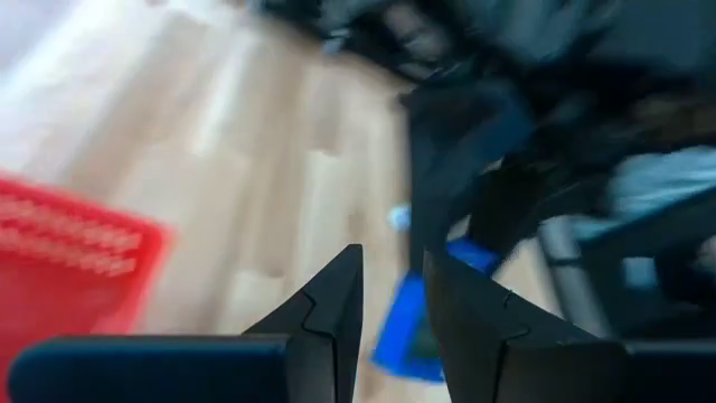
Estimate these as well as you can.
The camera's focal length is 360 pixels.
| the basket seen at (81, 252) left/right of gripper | Left. |
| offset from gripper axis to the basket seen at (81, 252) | Left: 6.4in / down: 1.4in. |
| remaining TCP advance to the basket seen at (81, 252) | 3.1in. |
